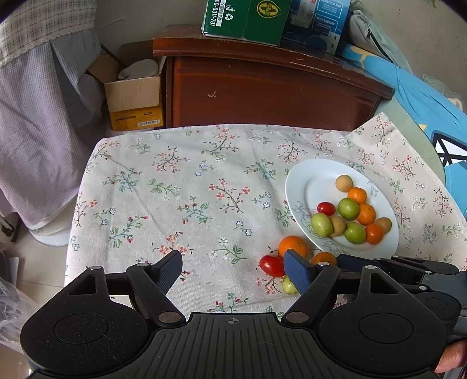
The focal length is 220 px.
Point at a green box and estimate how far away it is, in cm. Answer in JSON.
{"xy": [253, 20], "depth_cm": 22.8}
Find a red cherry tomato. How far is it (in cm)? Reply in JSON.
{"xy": [271, 265], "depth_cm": 21.5}
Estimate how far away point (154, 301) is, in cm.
6.8
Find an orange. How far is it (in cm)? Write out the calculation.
Pixel: (294, 242)
Edge pixels: (278, 246), (307, 247)
Size in the image = sqrt((307 - 278)^2 + (247 - 246)^2) = 29 px
Actual size: about 3.2 cm
Distance = focal length * actual size / size in the image = 220 * 3.2 / 29 = 24.3 cm
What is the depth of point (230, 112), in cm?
36.0
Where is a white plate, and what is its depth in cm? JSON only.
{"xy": [310, 183], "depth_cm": 32.0}
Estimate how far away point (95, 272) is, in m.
0.082
